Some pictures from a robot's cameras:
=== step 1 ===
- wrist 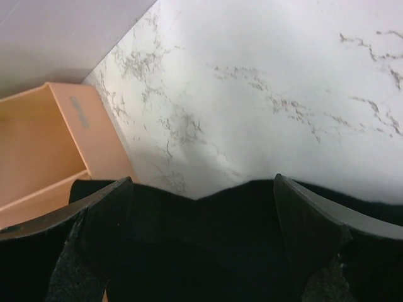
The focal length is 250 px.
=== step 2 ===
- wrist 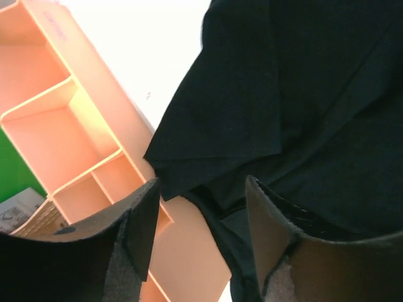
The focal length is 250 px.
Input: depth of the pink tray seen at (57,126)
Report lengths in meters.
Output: 0.247 metres
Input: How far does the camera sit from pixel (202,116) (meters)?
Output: 0.194 metres
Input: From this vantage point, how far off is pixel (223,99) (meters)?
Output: 0.186 metres
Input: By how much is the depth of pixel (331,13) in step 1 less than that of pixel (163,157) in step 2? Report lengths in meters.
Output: 0.084 metres
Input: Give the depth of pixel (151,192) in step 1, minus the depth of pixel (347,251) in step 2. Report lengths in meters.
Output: 0.152 metres
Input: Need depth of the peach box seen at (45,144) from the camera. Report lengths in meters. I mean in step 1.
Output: 0.222 metres
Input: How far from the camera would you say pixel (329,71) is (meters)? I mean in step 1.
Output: 0.135 metres
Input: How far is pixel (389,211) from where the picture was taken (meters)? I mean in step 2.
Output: 0.157 metres
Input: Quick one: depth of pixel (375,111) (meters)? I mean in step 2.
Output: 0.152 metres
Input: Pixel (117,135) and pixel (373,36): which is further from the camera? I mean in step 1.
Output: pixel (117,135)
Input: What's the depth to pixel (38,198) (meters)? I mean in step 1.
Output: 0.194 metres
